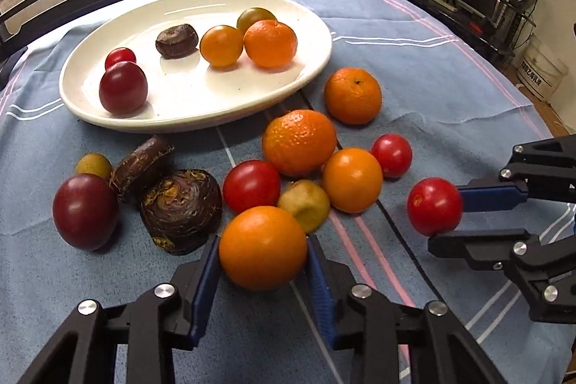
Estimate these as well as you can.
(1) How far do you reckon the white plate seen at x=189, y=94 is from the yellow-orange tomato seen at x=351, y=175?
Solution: 135 millimeters
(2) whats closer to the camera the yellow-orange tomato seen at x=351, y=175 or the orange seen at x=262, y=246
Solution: The orange
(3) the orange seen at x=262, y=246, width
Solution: 37 millimeters
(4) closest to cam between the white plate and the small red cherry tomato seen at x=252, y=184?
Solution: The small red cherry tomato
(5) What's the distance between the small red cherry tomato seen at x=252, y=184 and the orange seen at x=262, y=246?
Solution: 37 millimeters
